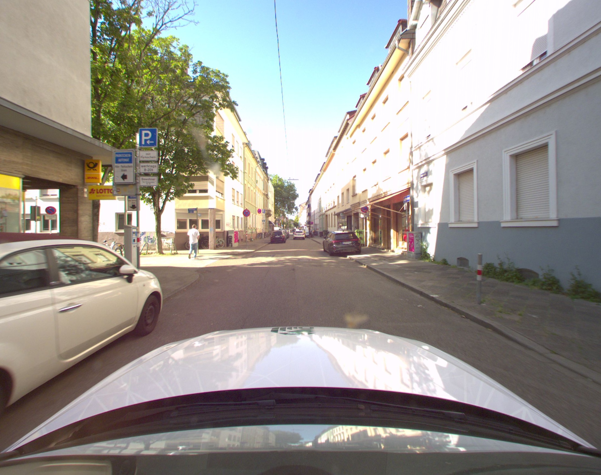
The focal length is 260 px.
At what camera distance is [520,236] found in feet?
23.0

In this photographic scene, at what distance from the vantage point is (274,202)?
7879 centimetres

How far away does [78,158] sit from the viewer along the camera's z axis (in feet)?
22.7

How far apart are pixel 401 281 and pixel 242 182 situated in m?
25.7

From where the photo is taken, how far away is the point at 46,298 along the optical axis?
2240 mm

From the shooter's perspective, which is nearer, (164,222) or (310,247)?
(164,222)

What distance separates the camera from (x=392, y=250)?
15871 mm

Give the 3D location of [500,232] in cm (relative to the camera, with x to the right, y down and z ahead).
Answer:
(559, -14, 770)

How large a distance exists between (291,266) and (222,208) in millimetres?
13180

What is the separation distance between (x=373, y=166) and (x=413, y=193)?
7.36 metres

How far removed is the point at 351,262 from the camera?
484 inches

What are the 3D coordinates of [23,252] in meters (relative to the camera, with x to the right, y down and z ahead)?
(-2.39, 0.13, 2.17)

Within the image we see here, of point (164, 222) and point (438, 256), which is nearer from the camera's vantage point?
point (438, 256)

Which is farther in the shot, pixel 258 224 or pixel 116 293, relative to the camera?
pixel 258 224

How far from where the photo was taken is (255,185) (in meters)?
40.2

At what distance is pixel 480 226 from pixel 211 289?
823 centimetres

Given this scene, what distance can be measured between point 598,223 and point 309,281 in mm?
6121

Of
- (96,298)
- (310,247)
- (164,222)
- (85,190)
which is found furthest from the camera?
(310,247)

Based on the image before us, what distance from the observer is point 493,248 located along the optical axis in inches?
313

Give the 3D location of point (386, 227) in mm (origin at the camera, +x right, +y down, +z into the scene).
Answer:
(5484, -685, 17312)

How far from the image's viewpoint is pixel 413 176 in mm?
12983

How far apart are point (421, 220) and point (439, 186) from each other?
204cm

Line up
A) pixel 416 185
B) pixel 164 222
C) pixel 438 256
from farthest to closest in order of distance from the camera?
pixel 164 222 → pixel 416 185 → pixel 438 256
